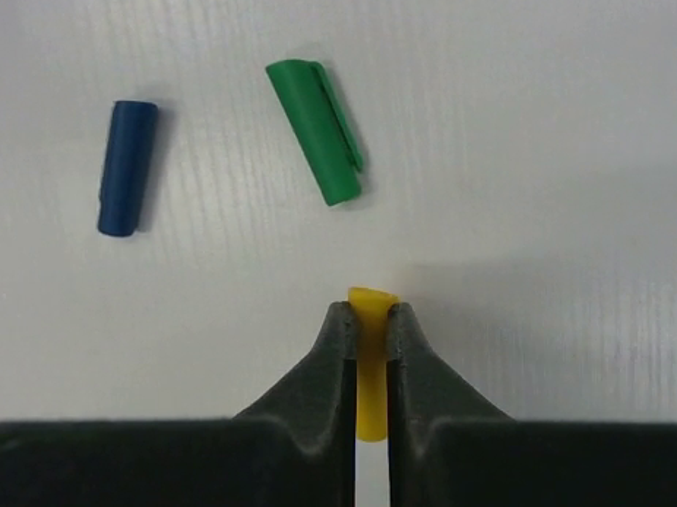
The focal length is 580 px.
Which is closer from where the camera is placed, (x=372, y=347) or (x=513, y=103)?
(x=372, y=347)

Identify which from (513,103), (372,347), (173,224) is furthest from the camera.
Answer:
(173,224)

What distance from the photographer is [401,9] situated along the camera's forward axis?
155 millimetres

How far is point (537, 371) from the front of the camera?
0.164 metres

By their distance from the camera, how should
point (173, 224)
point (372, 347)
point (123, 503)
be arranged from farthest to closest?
point (173, 224) → point (372, 347) → point (123, 503)

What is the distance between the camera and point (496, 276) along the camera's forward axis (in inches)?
6.38

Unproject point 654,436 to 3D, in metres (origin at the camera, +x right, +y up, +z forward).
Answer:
(0.019, -0.011, 0.033)

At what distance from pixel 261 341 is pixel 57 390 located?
0.258 feet

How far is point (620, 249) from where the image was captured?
0.501 ft

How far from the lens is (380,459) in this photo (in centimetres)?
18.1

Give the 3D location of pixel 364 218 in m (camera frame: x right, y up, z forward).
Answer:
(0.008, 0.010, 0.168)

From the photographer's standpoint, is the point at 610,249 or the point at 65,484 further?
the point at 610,249

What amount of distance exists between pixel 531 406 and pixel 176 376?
114 millimetres

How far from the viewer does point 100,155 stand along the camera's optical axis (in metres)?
0.184

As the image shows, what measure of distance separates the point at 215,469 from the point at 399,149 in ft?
0.450

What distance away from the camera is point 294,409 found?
0.082m

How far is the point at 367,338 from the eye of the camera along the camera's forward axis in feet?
0.428

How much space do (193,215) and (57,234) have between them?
0.161ft

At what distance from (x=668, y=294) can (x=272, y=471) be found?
5.85 inches

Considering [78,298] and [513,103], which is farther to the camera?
[78,298]

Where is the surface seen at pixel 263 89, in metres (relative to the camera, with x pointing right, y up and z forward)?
(-0.021, 0.047, 0.168)

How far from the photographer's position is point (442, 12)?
6.01 inches
